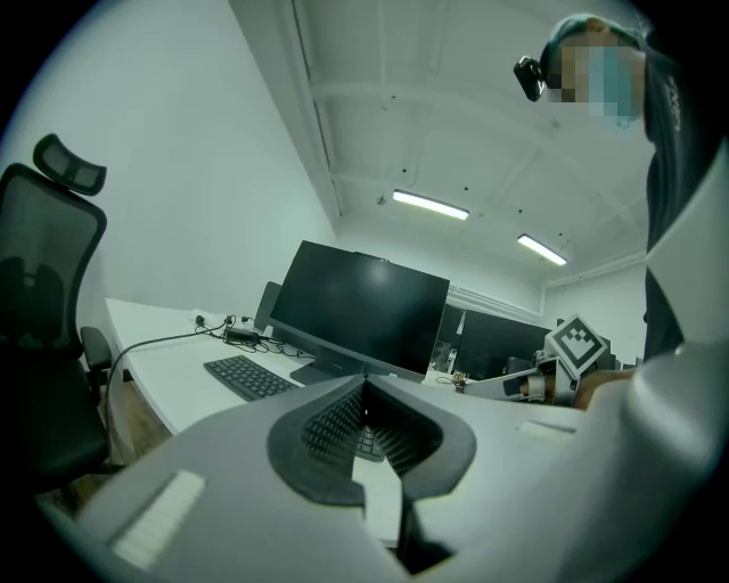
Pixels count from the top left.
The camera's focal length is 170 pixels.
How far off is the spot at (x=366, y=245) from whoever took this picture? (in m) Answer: Roughly 3.636 m from the viewpoint.
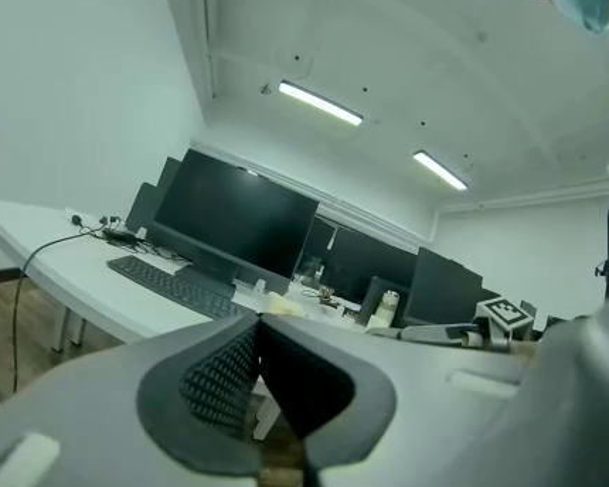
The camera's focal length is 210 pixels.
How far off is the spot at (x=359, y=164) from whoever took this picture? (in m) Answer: Roughly 4.010 m from the viewpoint.
